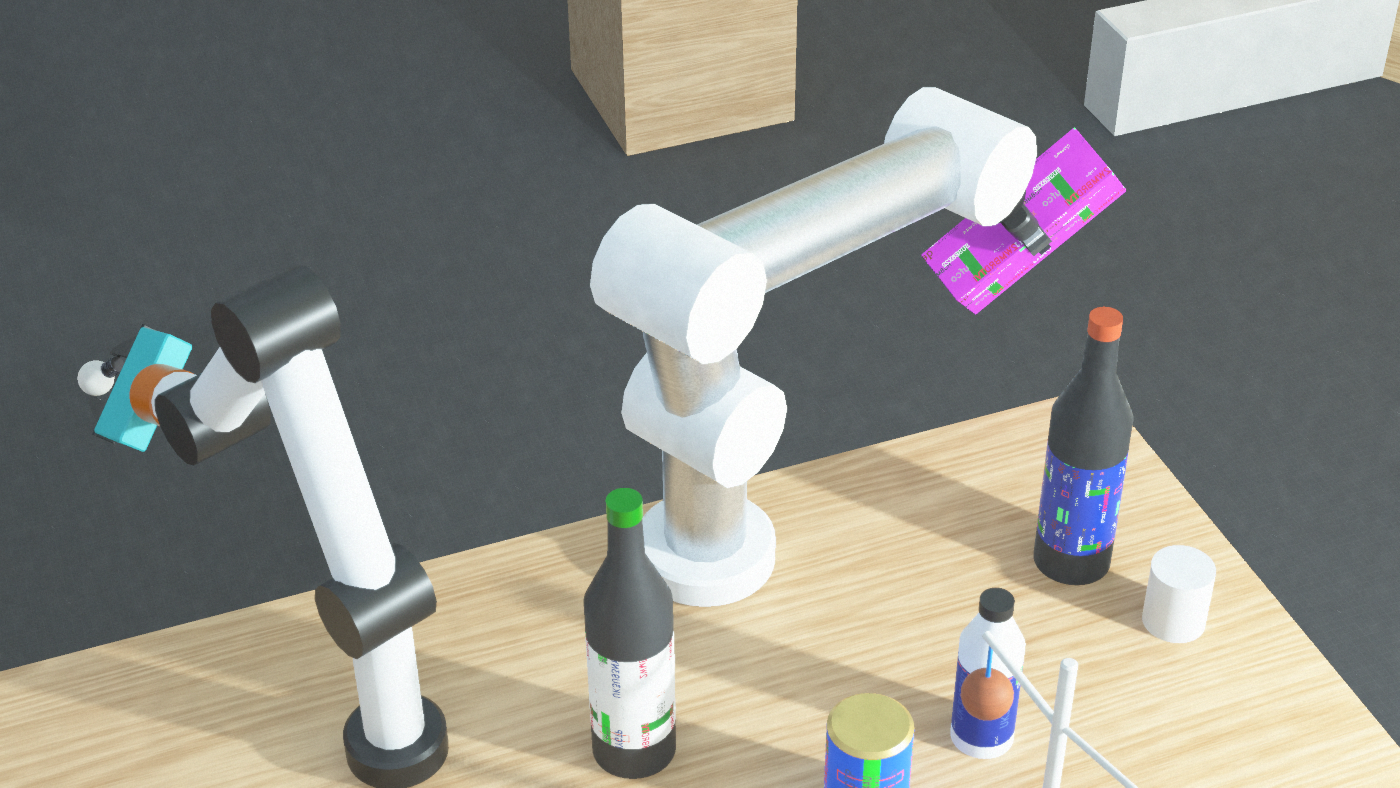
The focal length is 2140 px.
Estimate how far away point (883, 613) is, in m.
2.064
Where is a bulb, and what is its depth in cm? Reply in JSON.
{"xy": [99, 375], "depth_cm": 209.1}
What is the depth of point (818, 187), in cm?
196.1
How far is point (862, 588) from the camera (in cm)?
209.0
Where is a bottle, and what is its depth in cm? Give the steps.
Pixel: (1085, 462)
Opposite edges: (1048, 439), (1127, 451)
Size in pixels = sqrt((1127 - 1048)^2 + (451 - 439)^2) = 80 px
Actual size ≈ 7.3 cm
Distance from the camera = focal length * actual size / size in pixels = 2140 * 7.3 / 80 = 195.3 cm
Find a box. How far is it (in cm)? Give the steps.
Pixel: (1056, 208)
Opposite edges: (946, 285), (1100, 158)
Size in pixels = sqrt((1100 - 946)^2 + (285 - 158)^2) = 200 px
Actual size ≈ 21.2 cm
Distance from the camera = focal length * actual size / size in pixels = 2140 * 21.2 / 200 = 226.8 cm
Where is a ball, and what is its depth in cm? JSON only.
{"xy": [987, 694], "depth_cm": 171.9}
